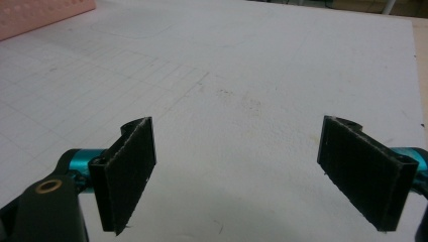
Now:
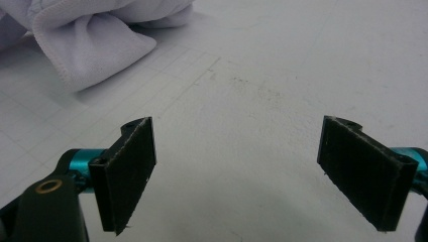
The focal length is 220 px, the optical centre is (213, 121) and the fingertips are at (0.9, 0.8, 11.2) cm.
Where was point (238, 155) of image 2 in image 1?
[222, 157]
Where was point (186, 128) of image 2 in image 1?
[176, 134]
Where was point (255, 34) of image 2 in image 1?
[241, 51]
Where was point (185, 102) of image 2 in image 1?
[176, 112]
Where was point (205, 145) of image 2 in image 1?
[193, 149]
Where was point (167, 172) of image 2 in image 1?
[160, 174]
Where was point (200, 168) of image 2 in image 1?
[189, 169]
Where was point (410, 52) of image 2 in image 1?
[377, 65]
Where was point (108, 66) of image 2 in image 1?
[107, 80]
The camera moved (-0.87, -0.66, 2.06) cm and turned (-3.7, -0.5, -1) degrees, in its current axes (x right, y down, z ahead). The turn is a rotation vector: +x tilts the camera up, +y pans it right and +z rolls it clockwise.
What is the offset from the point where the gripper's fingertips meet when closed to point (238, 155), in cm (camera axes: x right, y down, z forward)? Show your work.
In image 1: (222, 157)
Lens distortion: small
Corrected for the turn = (222, 157) rotated by (3.7, 0.5, 1) degrees = (223, 143)
Parallax in x = 223 − 238 = -15 px
Pixels from centre = 223 − 213 = 10 px
Depth = (focal length × move right − pixels from centre × move ahead) ÷ parallax = (220 × (-0.87) − 10 × 2.06) ÷ (-15) = (-191.4 − 20.6) ÷ (-15) = -212 ÷ (-15) = 14.1 cm
Right of the camera = (x − centre x) × depth ÷ focal length = (238 − 213) × 14.1 ÷ 220 = 1.6 cm
Down from the camera = (y − centre y) × depth ÷ focal length = (155 − 121) × 14.1 ÷ 220 = 2.2 cm
From the fingertips = (right, down, depth) − fingertips = (1.6, 2.2, 14.1) − (0.9, 0.8, 11.2) = (0.7, 1.4, 2.9) cm
Would the fingertips close on that exact spot? no
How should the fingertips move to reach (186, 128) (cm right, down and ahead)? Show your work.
In image 1: (176, 134)
Lens distortion: small
Corrected for the turn = (176, 134) rotated by (3.7, 0.5, 1) degrees = (178, 119)
Parallax in y = 119 − 128 = -9 px, too small to triangulate
Depth by eye ≈ 16.0 cm
Right of the camera = (x − centre x) × depth ÷ focal length = (186 − 213) × 16.0 ÷ 220 = -2.0 cm
Down from the camera = (y − centre y) × depth ÷ focal length = (128 − 121) × 16.0 ÷ 220 = 0.5 cm
From the fingertips = (right, down, depth) − fingertips = (-2.0, 0.5, 16.0) − (0.9, 0.8, 11.2) = (-2.9, -0.3, 4.8) cm
Would the fingertips close on that exact spot? no
